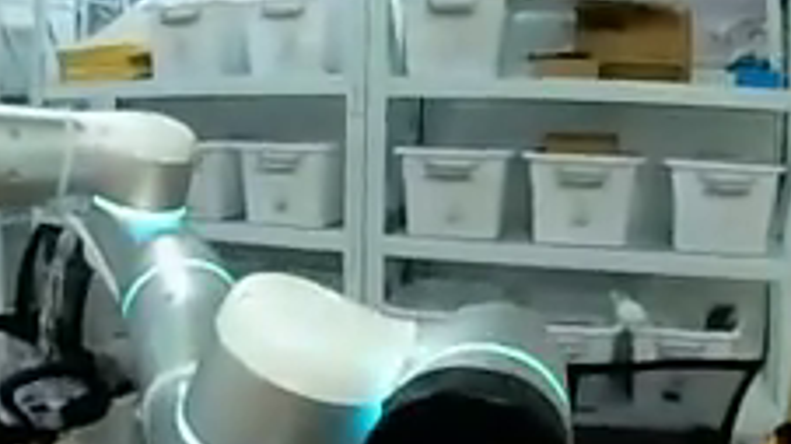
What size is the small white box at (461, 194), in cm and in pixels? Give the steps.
Physical size ≈ 24.0 cm
Edges: (407, 194), (502, 194)
Size in pixels = 502 - 407 = 95 px
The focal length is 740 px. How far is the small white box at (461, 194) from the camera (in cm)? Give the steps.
Distance from the camera = focal length · physical size / size in pixels = 740 · 24.0 / 95 = 186.9 cm
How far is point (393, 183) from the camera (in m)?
2.039
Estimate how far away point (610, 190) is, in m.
1.746
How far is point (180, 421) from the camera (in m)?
0.402
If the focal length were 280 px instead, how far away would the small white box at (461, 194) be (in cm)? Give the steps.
Distance from the camera = focal length · physical size / size in pixels = 280 · 24.0 / 95 = 70.7 cm
